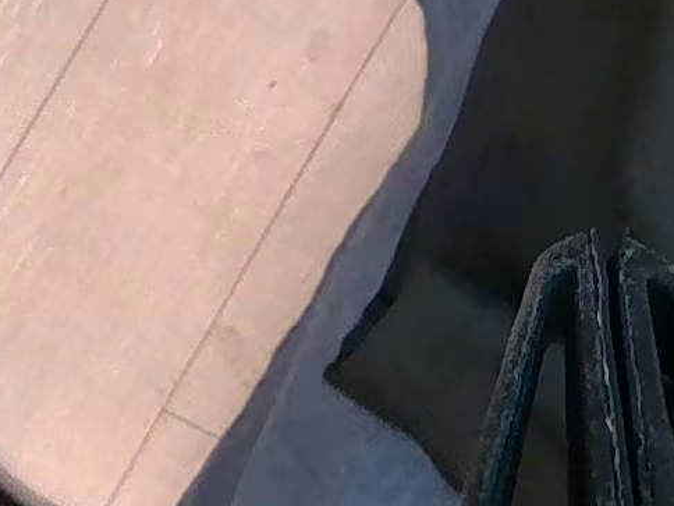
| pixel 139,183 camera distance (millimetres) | 782 |
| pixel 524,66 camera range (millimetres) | 203 |
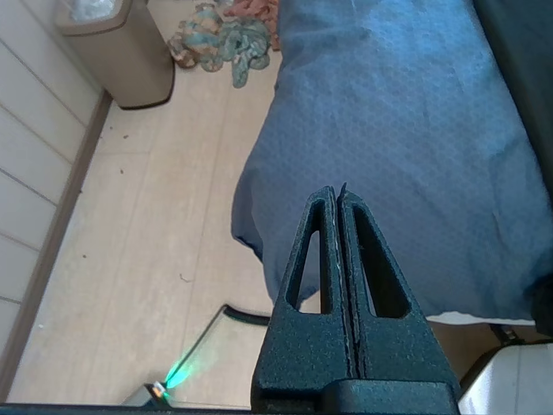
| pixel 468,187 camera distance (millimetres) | 297 |
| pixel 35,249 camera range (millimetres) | 958 |
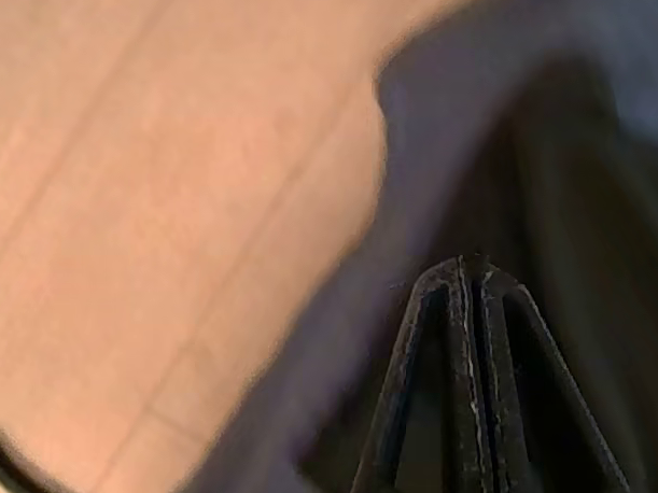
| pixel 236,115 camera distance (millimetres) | 725 |
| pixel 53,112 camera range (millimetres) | 736 |
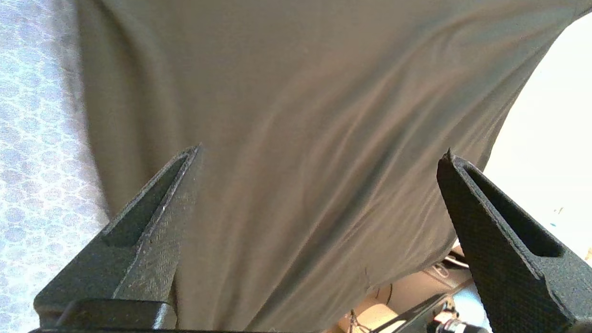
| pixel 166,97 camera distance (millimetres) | 165 |
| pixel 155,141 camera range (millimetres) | 167 |
